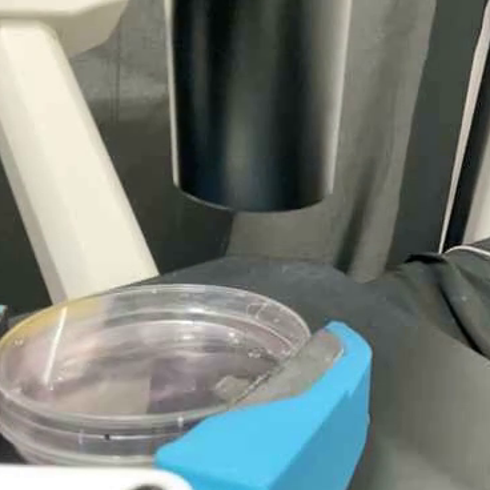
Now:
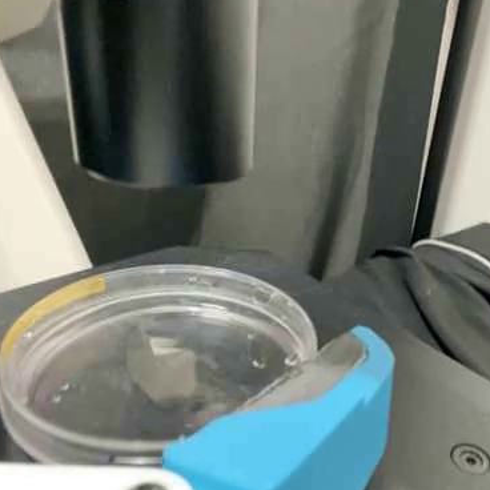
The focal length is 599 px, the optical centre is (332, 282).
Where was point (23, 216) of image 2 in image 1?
[97, 225]
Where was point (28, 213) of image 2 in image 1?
[101, 223]
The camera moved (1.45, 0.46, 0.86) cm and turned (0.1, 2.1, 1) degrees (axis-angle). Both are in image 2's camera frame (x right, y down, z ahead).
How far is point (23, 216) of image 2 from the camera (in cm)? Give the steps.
In image 1: (97, 225)
Lens distortion: small
Corrected for the turn = (97, 225) rotated by (-0.1, -2.1, -1) degrees = (70, 230)
Disparity in x = 70 - 23 = 47 px
Pixels from centre = 70 - 332 = -262 px
Depth = (focal length * move right - pixels from centre * move ahead) / disparity = (599 * 1.45 - (-262) * 0.86) / 47 = (868.55 - (-225.32)) / 47 = 1093.87 / 47 = 23.3 cm
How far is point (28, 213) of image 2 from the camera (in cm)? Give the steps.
In image 1: (101, 223)
Lens distortion: small
Corrected for the turn = (101, 223) rotated by (-0.1, -2.1, -1) degrees = (74, 227)
Disparity in x = 74 - 28 = 46 px
Pixels from centre = 74 - 332 = -258 px
Depth = (focal length * move right - pixels from centre * move ahead) / disparity = (599 * 1.45 - (-258) * 0.86) / 46 = (868.55 - (-221.88)) / 46 = 1090.43 / 46 = 23.7 cm
